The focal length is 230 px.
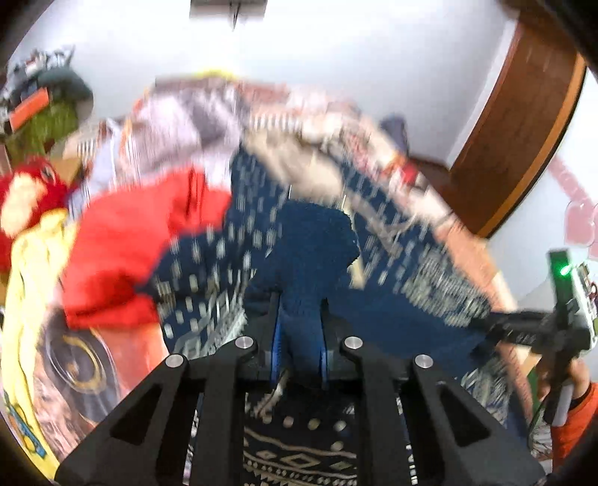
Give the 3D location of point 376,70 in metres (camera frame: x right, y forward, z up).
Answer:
(0.488, 1.106, 1.091)

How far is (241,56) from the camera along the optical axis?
93.5 cm

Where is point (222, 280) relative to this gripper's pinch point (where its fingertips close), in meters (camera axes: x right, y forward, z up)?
(-0.075, 0.082, -0.004)

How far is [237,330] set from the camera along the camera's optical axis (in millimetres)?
199

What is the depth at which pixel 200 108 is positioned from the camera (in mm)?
425

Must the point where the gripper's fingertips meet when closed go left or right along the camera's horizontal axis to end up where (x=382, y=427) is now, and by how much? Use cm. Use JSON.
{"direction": "right", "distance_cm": 2.1}

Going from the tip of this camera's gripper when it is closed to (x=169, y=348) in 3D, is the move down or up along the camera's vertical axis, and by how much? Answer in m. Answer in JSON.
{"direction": "down", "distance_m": 0.069}

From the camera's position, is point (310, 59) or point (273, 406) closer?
point (273, 406)

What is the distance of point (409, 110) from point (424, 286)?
1.638 metres

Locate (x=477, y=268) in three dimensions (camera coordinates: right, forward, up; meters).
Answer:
(0.335, 0.335, -0.052)

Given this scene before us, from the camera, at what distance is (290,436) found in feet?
0.418

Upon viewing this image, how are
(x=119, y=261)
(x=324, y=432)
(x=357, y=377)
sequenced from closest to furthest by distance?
(x=357, y=377) < (x=324, y=432) < (x=119, y=261)

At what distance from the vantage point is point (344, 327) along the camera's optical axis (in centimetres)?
8.5

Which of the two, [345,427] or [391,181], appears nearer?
[345,427]

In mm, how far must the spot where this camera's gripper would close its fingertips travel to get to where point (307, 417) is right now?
101

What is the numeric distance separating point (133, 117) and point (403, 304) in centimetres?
57.4

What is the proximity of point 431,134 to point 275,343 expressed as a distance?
2.092m

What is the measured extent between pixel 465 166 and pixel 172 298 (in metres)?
2.276

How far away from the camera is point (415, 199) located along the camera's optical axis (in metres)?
0.475

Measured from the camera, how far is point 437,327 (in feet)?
0.739

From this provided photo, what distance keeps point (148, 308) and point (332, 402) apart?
8.54 inches

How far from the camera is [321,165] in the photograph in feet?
1.159

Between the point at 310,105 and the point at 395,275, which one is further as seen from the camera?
the point at 310,105

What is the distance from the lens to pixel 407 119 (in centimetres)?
143.0

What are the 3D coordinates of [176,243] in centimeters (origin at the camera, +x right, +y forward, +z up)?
(-11.8, 19.7, -0.2)

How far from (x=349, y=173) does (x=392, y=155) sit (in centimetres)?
28.9

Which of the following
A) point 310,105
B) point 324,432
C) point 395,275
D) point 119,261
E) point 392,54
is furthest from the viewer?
point 392,54
